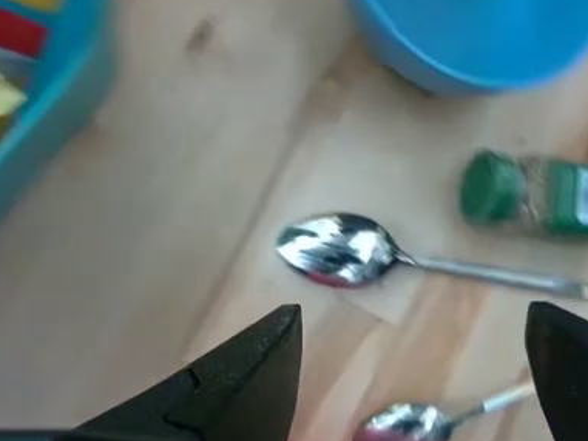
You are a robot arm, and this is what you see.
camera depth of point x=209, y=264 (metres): 0.27
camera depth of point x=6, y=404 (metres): 0.25
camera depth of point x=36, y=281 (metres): 0.26
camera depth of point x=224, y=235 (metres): 0.27
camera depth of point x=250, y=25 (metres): 0.28
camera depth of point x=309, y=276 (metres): 0.27
